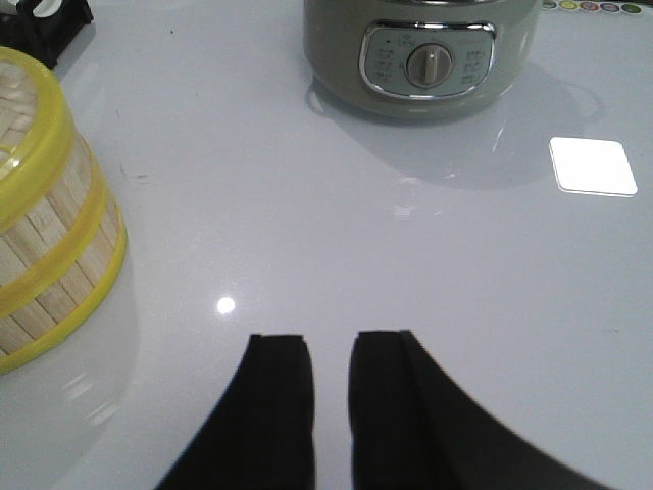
Q1. Need depth of the spot at pixel 256,145 from the camera. Say it as you would aloud.
A1. five hundred fourteen millimetres

Q2. Need depth of the spot at pixel 29,391 from the camera. Say it as you would aloud.
A2. three hundred fifty-one millimetres

Q3. Need depth of the spot at pixel 314,95 from the camera. Say it as you would aloud.
A3. five hundred sixty-eight millimetres

Q4. Need depth of the spot at pixel 249,224 from the camera. Say it as you would aloud.
A4. four hundred forty-seven millimetres

Q5. Need depth of the spot at pixel 139,222 from the camera. Say it as you would aloud.
A5. four hundred forty-eight millimetres

Q6. Need depth of the spot at pixel 234,125 from the camera. Say it as you would aloud.
A6. five hundred thirty-four millimetres

Q7. the camera and the spot at pixel 358,203 less than 700 millimetres apart?
A7. yep

